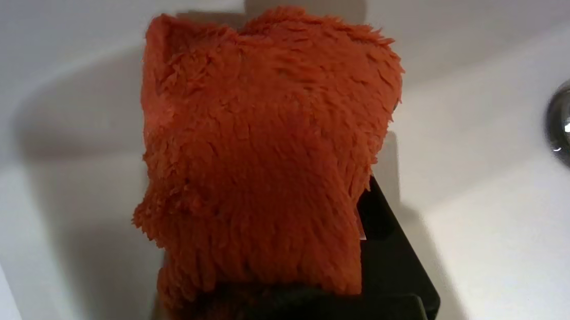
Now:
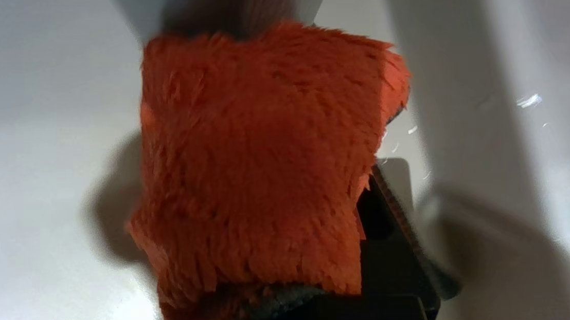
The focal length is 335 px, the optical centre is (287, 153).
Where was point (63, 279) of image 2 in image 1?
out of view
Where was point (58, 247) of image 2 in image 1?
out of view
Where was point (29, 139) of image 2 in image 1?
out of view
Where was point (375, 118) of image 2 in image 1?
on the gripper
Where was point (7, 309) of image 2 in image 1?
out of view
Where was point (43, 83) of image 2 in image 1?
out of view
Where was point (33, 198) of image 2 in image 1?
out of view
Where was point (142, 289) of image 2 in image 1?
out of view
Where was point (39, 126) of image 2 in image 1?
out of view
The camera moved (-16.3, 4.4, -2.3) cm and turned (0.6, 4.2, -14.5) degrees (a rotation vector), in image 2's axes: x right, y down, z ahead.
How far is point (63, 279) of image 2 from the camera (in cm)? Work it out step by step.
Match in image 1: out of view, so can't triangulate
Depth: about 15.0 cm
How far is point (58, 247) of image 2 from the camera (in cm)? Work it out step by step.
Match in image 1: out of view, so can't triangulate
Depth: about 15.1 cm
